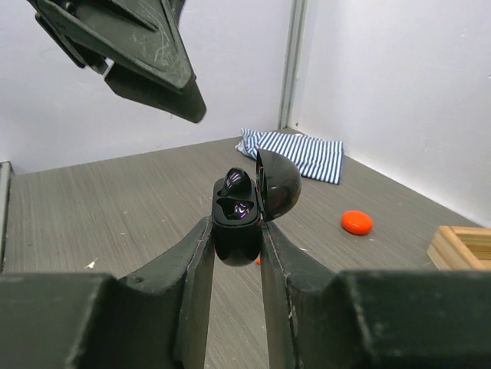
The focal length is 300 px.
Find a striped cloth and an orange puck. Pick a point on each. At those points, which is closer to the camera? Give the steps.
Striped cloth: at (317, 157), depth ≈ 69.6 cm
Orange puck: at (355, 221), depth ≈ 48.5 cm
Depths: 48.5 < 69.6
Answer: orange puck
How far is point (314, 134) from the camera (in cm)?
87.5
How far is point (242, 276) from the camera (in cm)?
39.9
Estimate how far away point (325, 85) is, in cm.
79.8
